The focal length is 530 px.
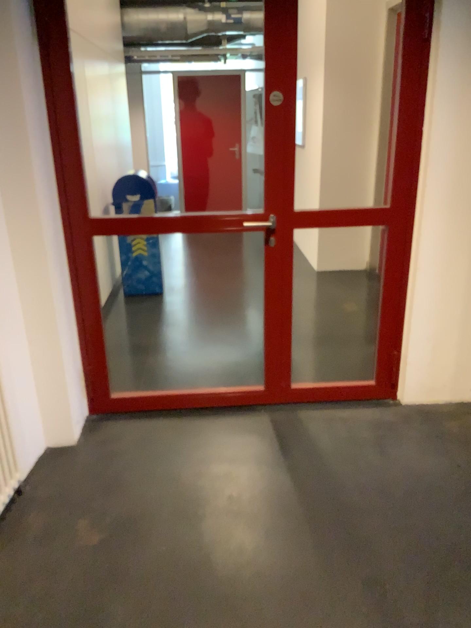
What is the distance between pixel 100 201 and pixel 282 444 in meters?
2.65

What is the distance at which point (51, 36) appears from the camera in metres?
2.34

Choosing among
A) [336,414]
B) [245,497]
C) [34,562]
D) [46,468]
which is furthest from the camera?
[336,414]

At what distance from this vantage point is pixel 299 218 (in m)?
2.65

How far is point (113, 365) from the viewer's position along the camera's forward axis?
347cm

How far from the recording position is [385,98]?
2.54 metres

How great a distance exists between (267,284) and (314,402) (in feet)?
2.44

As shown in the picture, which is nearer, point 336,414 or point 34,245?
point 34,245

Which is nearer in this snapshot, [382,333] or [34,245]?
[34,245]

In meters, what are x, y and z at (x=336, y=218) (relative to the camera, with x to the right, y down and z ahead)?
(0.51, -0.45, 2.67)

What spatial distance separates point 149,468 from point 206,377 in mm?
918

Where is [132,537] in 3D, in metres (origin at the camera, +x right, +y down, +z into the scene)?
(-0.40, 0.90, 2.08)

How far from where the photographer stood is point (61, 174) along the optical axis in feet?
8.05

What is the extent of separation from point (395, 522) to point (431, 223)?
1.42 m

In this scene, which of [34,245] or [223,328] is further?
[223,328]

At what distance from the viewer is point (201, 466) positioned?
2477 millimetres

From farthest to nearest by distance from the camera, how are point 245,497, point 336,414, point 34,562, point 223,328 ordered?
point 223,328 → point 336,414 → point 245,497 → point 34,562

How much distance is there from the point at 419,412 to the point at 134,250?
2.94m

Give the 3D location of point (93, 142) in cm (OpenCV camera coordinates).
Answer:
(-113, -132, 423)

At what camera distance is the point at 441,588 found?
183 cm

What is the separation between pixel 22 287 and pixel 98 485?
944 millimetres

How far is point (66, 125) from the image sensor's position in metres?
2.41

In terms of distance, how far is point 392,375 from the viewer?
296 centimetres
